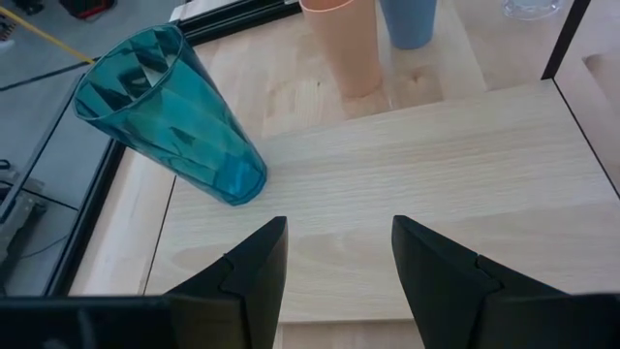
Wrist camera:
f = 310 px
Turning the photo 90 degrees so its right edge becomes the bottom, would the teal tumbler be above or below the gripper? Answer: above
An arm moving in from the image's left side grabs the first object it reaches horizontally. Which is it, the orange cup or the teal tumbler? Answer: the teal tumbler
